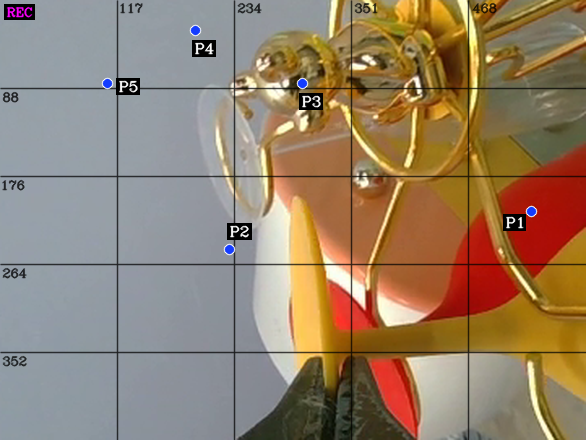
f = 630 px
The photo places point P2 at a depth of 66.9 centimetres.
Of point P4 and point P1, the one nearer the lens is point P1.
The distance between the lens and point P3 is 15.6 centimetres.
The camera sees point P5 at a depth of 62.5 centimetres.
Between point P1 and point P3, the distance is 14.4 centimetres.
